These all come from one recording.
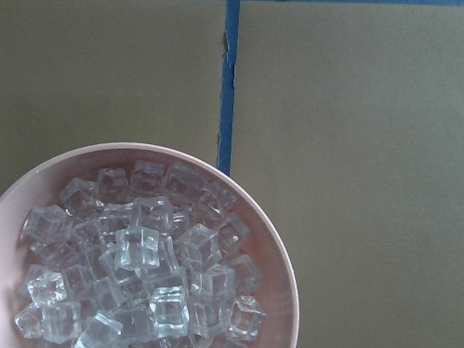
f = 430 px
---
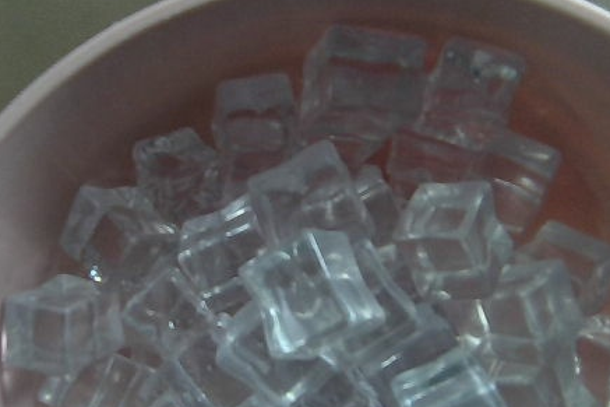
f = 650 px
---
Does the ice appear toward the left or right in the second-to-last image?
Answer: left
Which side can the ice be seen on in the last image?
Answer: left
